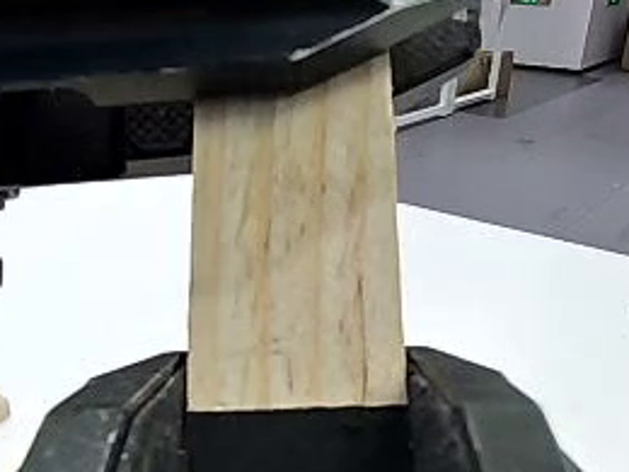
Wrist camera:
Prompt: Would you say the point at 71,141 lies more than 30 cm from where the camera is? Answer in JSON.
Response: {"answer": false}

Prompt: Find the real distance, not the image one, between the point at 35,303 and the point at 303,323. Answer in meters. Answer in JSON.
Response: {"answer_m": 0.420}

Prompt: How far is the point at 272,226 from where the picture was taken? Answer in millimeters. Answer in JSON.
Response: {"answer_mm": 102}

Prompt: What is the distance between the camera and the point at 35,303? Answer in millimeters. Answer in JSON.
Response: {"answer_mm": 475}

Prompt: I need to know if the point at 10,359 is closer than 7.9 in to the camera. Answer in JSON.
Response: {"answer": false}

